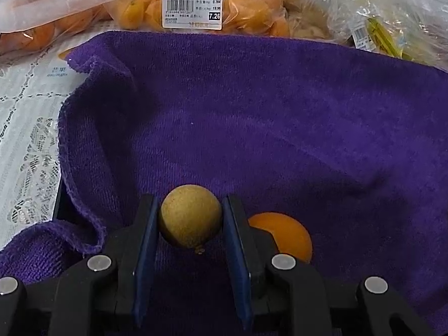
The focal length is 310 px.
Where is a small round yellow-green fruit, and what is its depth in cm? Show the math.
Pixel: (191, 215)
Edges: (176, 245), (205, 187)
Size in pixels = √((205 - 176)² + (245 - 187)²) = 65 px
Physical size ≈ 2.4 cm
Distance from the camera = focal length · physical size / size in pixels = 310 · 2.4 / 65 = 11.4 cm
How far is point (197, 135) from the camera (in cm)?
18.6
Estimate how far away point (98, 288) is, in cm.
6.8
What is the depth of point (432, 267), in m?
0.124
